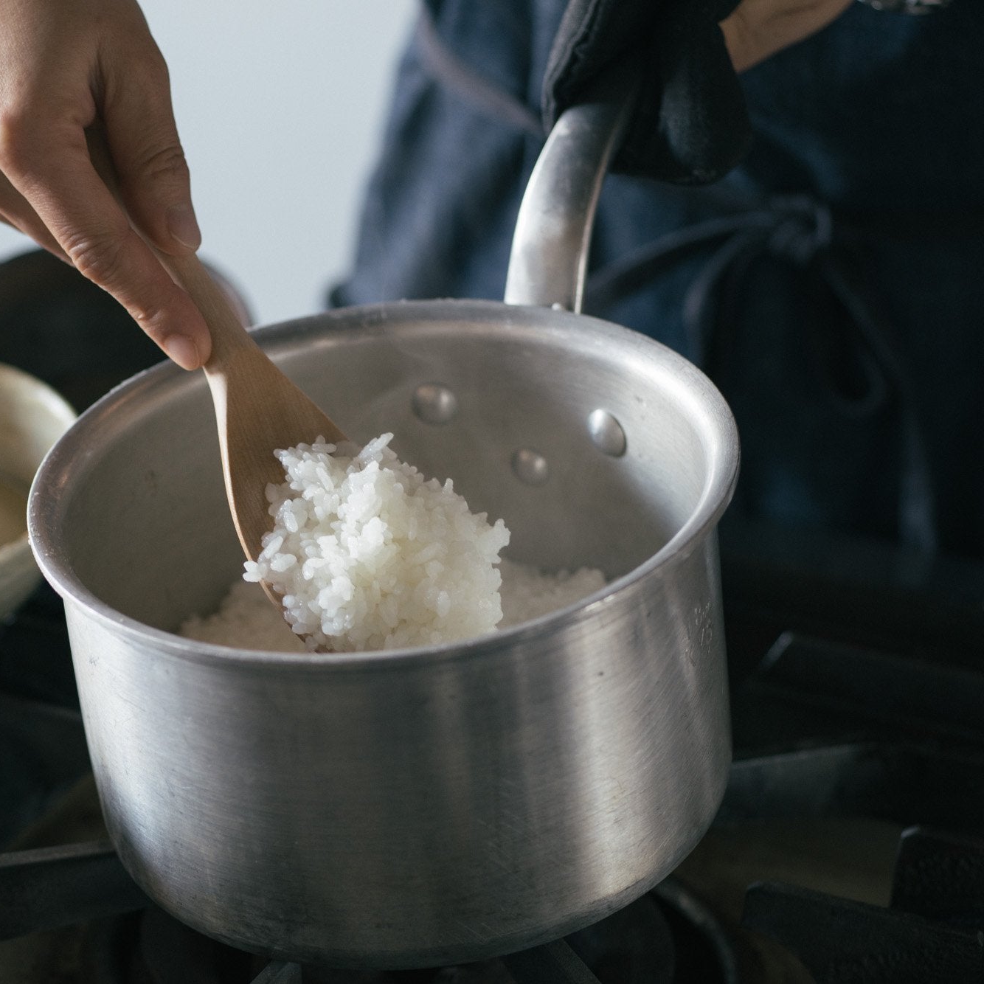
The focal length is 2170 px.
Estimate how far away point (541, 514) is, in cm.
66.9
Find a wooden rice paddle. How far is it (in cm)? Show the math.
Position in the image: (239, 395)
Opposite edges: (93, 134), (279, 603)
Size in pixels = √((279 − 93)² + (603 − 134)²) = 505 px
Physical size ≈ 14.2 cm
Depth = focal length × physical size / size in pixels = 2170 × 14.2 / 505 = 61.0 cm
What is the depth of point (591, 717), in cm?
51.0
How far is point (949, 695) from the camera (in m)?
0.656
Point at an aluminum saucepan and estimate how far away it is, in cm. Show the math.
Position in the image: (448, 724)
Opposite edges: (206, 931), (625, 105)
Size in pixels = √((625 − 206)² + (931 − 105)²) = 926 px
Physical size ≈ 22.7 cm
Depth = focal length × physical size / size in pixels = 2170 × 22.7 / 926 = 53.2 cm
